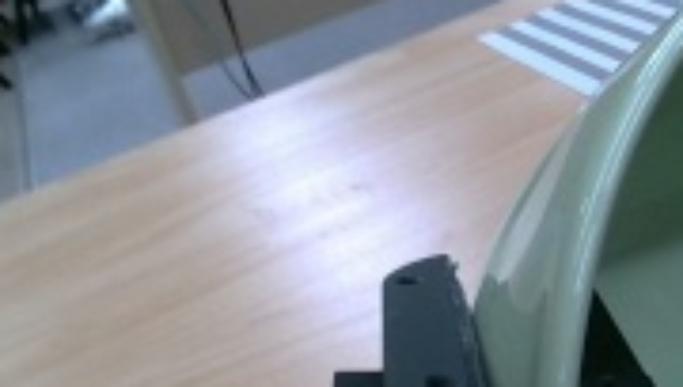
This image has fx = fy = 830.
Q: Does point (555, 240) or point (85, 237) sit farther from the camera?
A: point (85, 237)
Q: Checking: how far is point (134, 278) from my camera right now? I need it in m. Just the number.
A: 0.419
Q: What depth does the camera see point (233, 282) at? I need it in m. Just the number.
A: 0.390
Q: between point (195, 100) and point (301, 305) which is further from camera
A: point (195, 100)
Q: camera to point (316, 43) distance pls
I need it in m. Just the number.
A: 1.735
